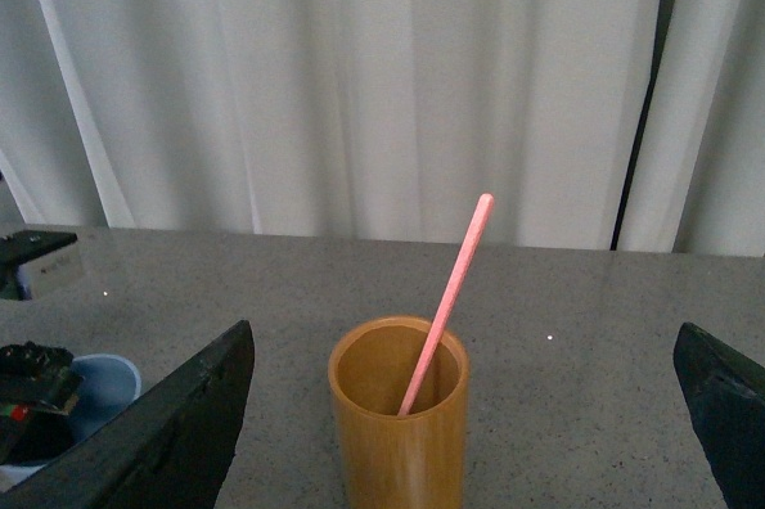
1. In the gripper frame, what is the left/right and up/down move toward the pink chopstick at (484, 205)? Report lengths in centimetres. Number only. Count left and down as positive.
-3.0, 6.0
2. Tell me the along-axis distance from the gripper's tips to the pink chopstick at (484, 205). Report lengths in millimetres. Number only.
165
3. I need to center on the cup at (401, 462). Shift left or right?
left
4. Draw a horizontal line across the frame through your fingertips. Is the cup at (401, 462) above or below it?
below
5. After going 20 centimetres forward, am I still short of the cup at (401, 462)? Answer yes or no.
no
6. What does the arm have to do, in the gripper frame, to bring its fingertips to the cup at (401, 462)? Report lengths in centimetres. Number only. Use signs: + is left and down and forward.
1.4, 18.1, 9.8
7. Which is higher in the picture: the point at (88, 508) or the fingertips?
the fingertips
